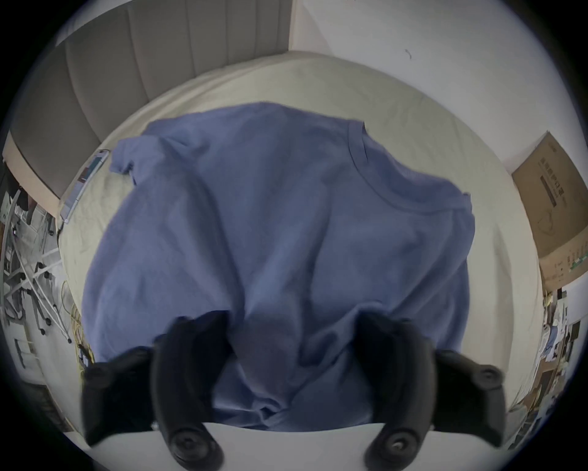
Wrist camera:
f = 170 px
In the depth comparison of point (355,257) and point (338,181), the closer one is point (355,257).
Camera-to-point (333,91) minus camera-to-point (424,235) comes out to 125mm.
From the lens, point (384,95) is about 328mm away.
